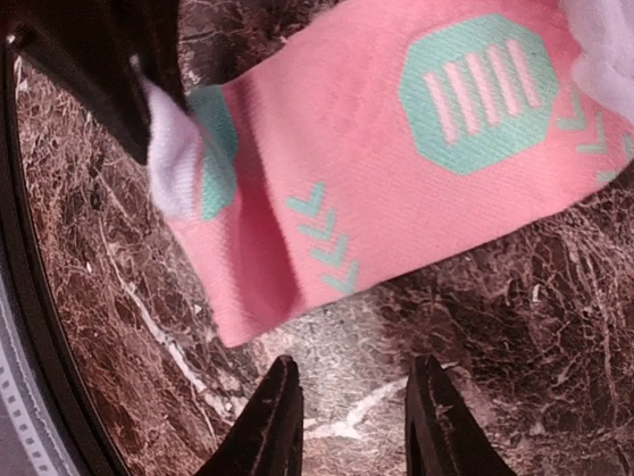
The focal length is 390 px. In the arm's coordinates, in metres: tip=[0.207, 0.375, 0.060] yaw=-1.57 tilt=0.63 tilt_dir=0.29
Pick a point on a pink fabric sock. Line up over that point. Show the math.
Pink fabric sock: at (456, 103)
Where the gripper would land: (387, 329)
Gap right in the image: about 0.022 m
Gap up in the image: about 0.070 m
Image right, in the arm's axes = (cos(yaw), sin(yaw)) = (cos(-1.57), sin(-1.57)) = (0.001, -1.000)
Image up, in the arm's axes = (-sin(yaw), cos(yaw)) = (1.000, 0.001)
Move = gap right * image right + gap up * image up = 0.022 * (0.001, -1.000) + 0.070 * (1.000, 0.001) = (0.070, -0.022) m
Goal = tip + move = (0.207, 0.375) + (0.070, -0.022) = (0.277, 0.353) m
Distance to move = sqrt(0.070^2 + (-0.022)^2) = 0.073 m
Already lined up (within 0.02 m)? 0.073 >= 0.02, so no
